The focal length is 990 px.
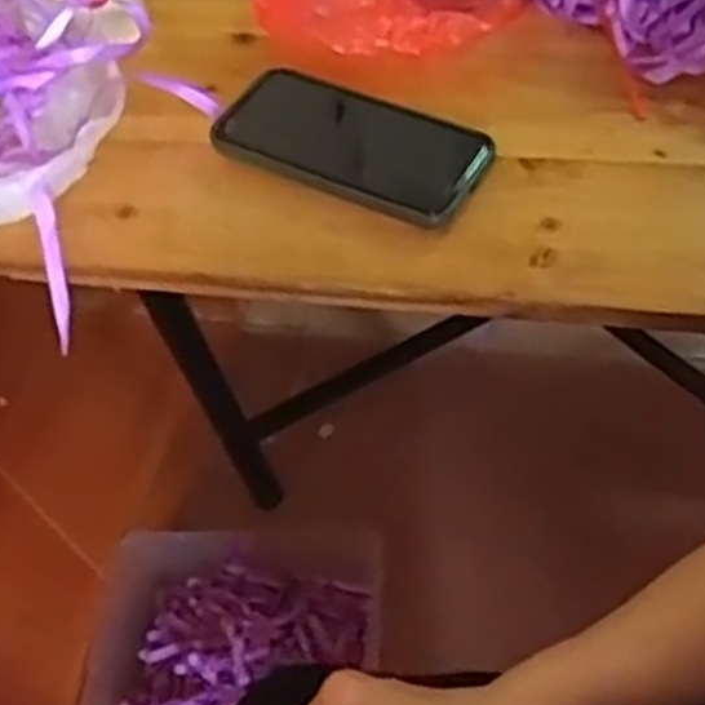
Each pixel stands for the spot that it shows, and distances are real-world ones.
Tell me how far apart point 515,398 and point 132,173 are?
28.93 inches

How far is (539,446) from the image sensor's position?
126.2 centimetres

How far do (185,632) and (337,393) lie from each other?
1.130ft

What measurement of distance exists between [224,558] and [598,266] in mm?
754

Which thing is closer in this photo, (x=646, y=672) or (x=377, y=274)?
(x=646, y=672)

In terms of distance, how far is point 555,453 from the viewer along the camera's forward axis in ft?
4.146

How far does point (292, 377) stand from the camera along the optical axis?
4.395 ft

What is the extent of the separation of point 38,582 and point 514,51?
2.314 ft

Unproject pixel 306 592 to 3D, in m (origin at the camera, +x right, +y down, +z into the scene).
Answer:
(-0.049, 0.279, 1.175)

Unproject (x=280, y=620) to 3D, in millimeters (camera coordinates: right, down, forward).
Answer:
(-75, 298, 1127)

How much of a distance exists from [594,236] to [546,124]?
0.092 meters

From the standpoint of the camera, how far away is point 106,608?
3.652 ft

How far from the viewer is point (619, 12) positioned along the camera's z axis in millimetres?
601

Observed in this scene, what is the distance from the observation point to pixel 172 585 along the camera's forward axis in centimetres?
121.6

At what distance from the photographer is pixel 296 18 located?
0.646m

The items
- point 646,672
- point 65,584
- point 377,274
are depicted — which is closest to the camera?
point 646,672

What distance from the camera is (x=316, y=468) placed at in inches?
52.92

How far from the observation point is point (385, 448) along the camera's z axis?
4.305 ft

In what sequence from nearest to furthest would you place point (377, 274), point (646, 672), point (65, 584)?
1. point (646, 672)
2. point (377, 274)
3. point (65, 584)

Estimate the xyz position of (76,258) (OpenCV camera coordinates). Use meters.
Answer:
(-0.160, -0.056, 0.606)

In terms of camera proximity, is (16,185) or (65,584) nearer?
(16,185)

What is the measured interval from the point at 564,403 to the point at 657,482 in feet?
0.525
